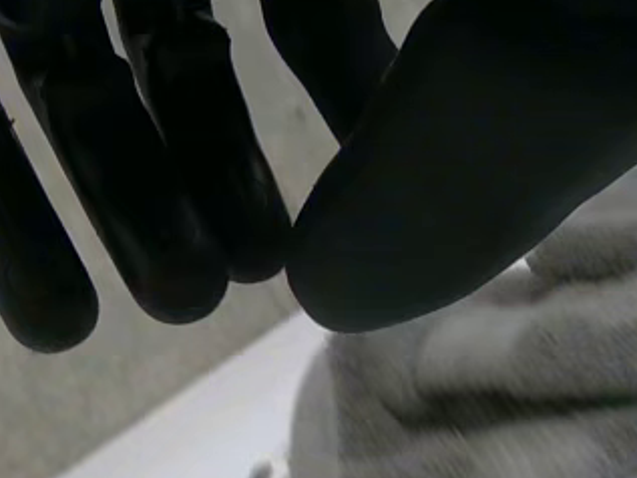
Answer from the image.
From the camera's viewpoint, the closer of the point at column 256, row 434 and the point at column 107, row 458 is the point at column 256, row 434.
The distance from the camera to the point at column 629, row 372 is 0.26 meters.
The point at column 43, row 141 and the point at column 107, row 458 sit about 0.27 meters from each other.
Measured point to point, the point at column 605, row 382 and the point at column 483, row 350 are 0.05 meters apart.
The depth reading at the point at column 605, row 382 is 0.27 meters.
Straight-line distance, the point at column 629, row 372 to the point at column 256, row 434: 0.27 meters.
